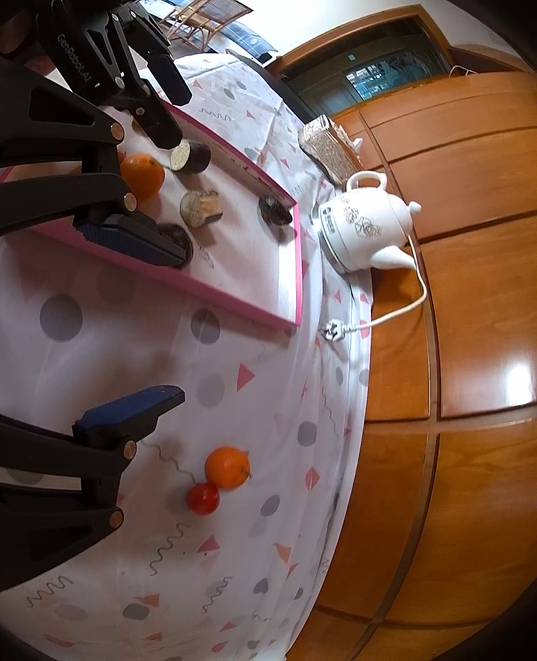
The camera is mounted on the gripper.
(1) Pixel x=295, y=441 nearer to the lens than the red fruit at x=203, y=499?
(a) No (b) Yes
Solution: (a)
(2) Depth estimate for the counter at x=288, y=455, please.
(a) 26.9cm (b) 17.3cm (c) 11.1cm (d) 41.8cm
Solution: (a)
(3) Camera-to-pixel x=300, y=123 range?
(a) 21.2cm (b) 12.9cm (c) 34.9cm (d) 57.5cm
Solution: (d)
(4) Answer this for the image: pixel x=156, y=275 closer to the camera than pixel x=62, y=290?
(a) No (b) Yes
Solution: (a)
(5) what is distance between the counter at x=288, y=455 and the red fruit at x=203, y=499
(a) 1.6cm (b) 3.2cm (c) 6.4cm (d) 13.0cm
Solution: (d)
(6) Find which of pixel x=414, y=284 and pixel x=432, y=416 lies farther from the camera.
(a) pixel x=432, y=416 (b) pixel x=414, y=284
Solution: (b)
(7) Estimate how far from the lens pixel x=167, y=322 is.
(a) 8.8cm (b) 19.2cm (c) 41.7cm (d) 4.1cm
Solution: (b)
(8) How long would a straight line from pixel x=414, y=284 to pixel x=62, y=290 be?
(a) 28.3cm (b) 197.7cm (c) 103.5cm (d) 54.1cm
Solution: (d)
